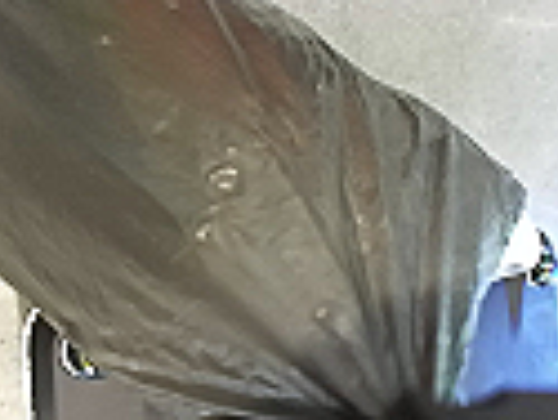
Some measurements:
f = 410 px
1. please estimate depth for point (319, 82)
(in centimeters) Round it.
16
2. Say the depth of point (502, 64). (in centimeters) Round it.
94
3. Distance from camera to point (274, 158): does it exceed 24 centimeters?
No
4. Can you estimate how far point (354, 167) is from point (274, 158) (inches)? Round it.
1
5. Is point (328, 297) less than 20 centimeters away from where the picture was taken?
Yes
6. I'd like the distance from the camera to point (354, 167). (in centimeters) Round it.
14
